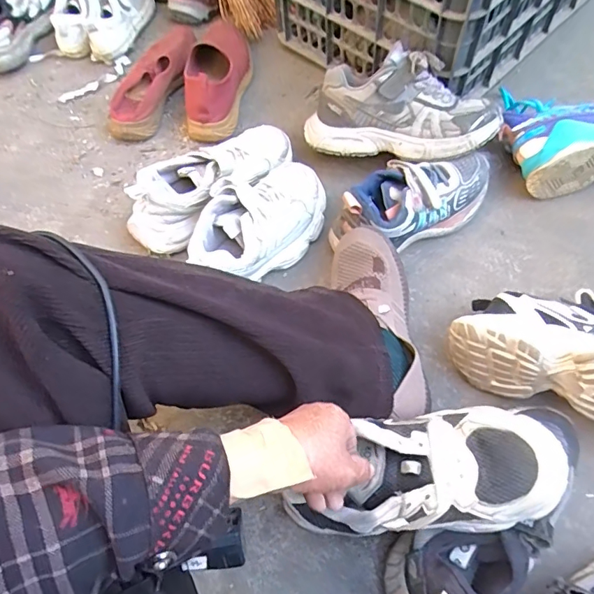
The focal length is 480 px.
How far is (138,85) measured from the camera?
74.5cm

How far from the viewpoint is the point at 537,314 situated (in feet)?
1.534

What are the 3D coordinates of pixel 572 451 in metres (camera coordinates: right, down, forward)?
(0.257, 0.143, 0.449)

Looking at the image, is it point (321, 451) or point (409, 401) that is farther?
point (409, 401)

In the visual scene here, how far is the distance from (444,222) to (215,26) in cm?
53.1

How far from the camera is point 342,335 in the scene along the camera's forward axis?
0.418m

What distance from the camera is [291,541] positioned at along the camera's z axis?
46.6 cm

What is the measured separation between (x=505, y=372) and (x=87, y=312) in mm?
384

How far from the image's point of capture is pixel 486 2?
21.41 inches

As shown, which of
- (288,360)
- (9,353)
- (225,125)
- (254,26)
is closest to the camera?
(9,353)

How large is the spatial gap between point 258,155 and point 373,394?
35.4 cm

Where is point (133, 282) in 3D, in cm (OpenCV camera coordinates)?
(-11.8, -1.0, 34.8)

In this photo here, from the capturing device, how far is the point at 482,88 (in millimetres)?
708

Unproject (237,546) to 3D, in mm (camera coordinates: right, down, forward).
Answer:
(-39, 161, 311)

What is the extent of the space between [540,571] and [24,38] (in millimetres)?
1061

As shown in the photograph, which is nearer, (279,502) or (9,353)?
(9,353)

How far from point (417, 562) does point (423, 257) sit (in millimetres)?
344

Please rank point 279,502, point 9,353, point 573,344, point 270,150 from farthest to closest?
point 270,150 → point 279,502 → point 573,344 → point 9,353

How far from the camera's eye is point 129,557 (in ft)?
0.803

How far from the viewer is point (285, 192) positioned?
1.975 feet

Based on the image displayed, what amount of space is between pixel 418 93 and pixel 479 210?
163 millimetres

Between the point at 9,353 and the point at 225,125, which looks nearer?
the point at 9,353

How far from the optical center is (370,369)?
425 millimetres
